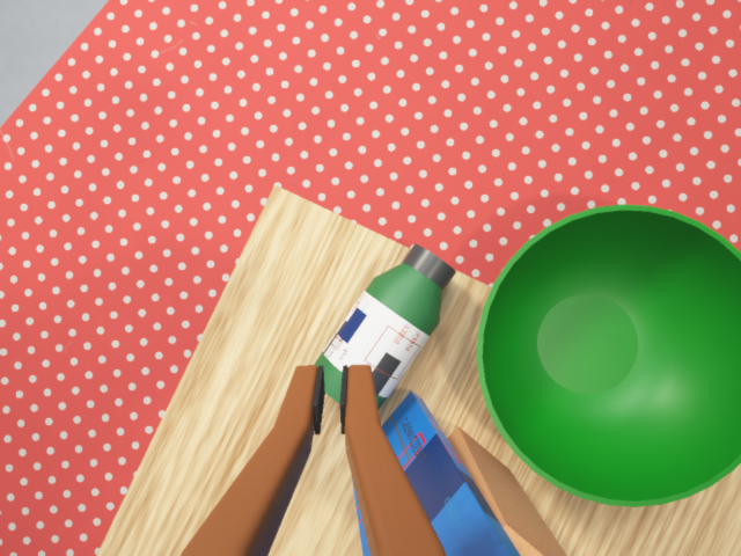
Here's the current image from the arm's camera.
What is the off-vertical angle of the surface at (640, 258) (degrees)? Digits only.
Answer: 41
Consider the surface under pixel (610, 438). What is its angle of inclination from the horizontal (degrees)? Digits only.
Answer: 48
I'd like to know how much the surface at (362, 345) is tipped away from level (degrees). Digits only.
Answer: 15
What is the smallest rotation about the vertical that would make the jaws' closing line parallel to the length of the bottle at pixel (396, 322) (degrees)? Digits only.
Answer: 54
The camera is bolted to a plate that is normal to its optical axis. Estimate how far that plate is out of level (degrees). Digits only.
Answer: 3
